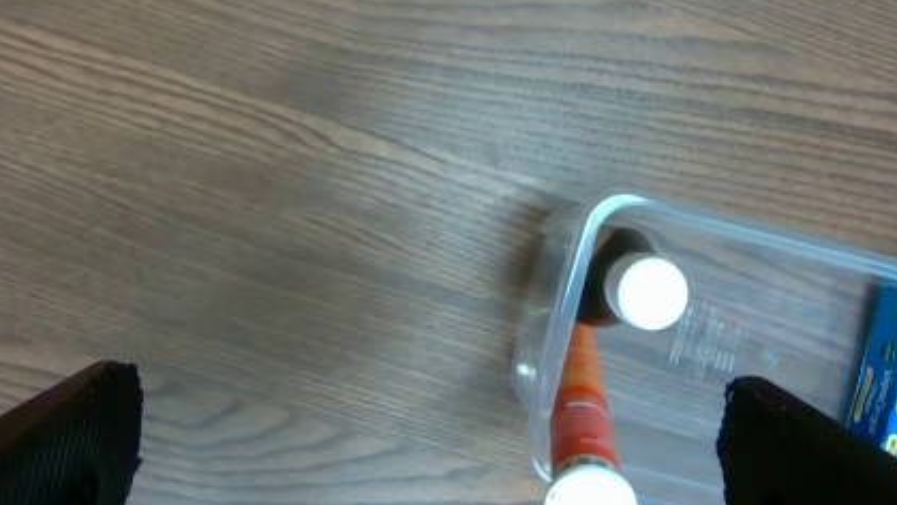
(1) Determine the left-right offset of the container located at (771, 324) from the fingertips. No need to be exact.
Solution: Right: 202 mm.
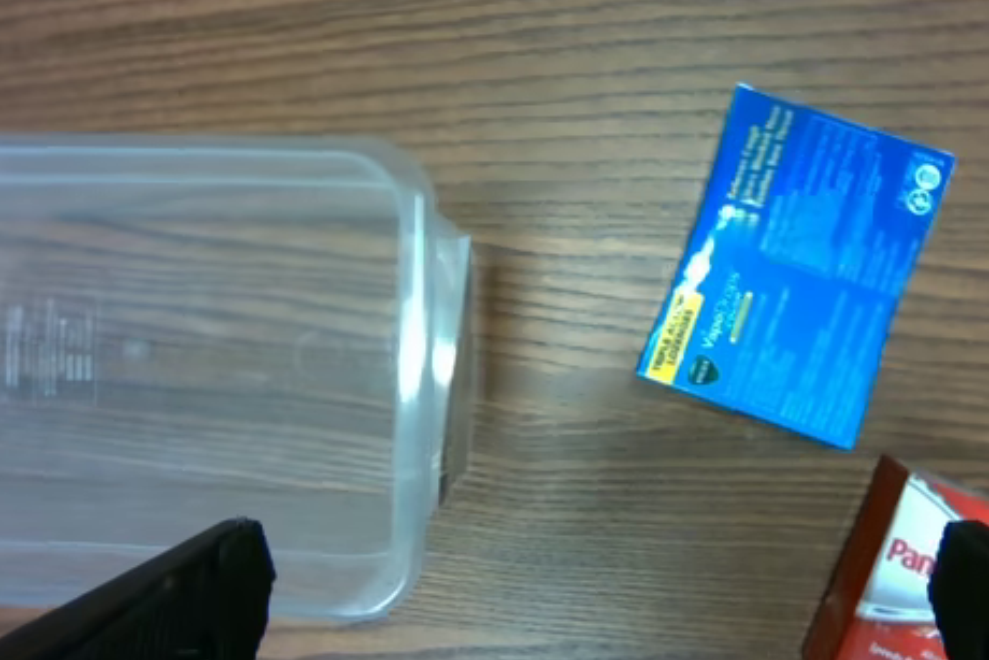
(2) Determine the left-right offset of the blue box located at (824, 188) from the fingertips. No need to be exact.
Solution: Right: 82 mm.
